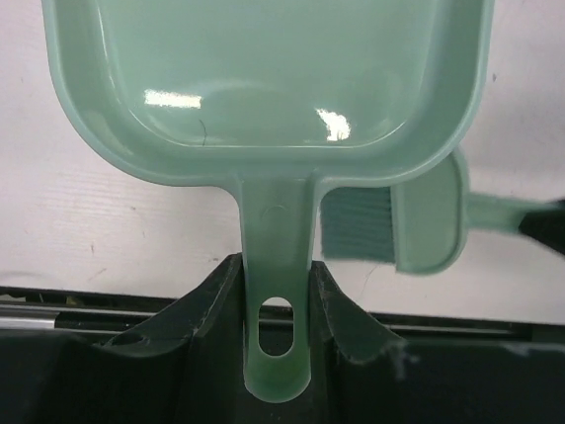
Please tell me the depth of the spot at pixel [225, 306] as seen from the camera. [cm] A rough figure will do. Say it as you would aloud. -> ten centimetres
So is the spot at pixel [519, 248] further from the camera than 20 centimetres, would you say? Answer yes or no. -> yes
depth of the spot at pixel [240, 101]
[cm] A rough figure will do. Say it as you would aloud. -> fifteen centimetres
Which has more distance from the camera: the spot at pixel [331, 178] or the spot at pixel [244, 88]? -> the spot at pixel [244, 88]
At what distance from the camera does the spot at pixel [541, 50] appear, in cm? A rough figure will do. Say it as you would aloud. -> thirty-three centimetres
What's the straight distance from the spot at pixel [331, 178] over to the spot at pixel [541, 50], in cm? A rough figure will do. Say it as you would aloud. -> thirty-two centimetres
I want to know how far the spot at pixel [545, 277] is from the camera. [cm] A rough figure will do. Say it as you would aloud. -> thirty-eight centimetres
